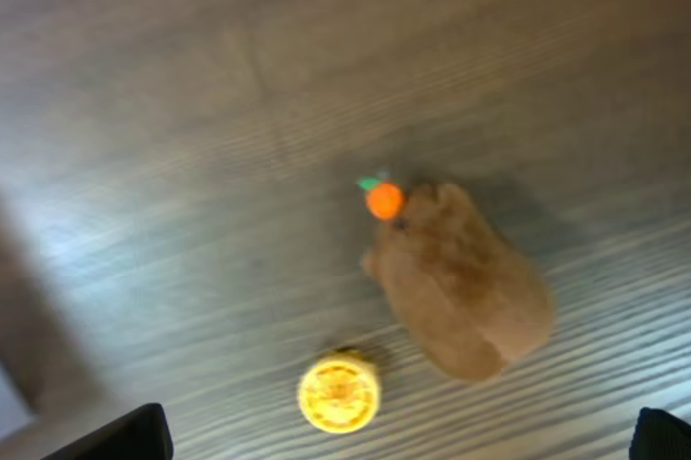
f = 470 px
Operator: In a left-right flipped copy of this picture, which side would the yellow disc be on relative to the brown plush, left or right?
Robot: right
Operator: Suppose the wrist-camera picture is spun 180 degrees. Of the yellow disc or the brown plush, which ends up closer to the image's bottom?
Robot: the brown plush
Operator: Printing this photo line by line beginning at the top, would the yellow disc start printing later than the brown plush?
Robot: yes
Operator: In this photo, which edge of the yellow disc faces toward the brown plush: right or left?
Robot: right
